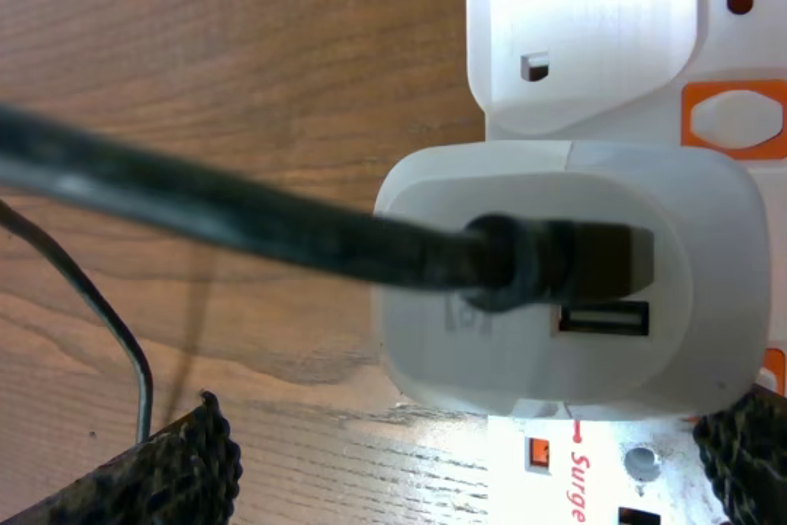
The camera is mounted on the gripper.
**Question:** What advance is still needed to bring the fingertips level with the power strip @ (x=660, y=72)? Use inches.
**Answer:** Roughly 1.2 inches.

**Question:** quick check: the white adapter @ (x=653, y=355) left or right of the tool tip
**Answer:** Right.

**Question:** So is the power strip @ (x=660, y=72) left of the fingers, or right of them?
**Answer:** Right.

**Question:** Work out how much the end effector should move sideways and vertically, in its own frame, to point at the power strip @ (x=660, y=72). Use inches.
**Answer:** 1.7 inches right; 2.6 inches up.

